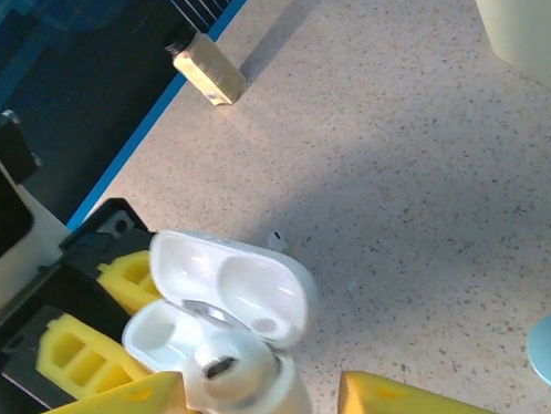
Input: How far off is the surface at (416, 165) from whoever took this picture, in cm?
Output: That's 35.3 centimeters.
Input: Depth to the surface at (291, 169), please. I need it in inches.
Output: 17.1 inches, roughly.
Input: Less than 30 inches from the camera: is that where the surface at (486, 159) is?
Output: yes
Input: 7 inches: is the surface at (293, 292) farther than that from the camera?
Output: no
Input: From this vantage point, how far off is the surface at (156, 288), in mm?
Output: Somewhere near 145 millimeters.
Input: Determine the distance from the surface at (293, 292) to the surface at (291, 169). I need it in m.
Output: ~0.342 meters
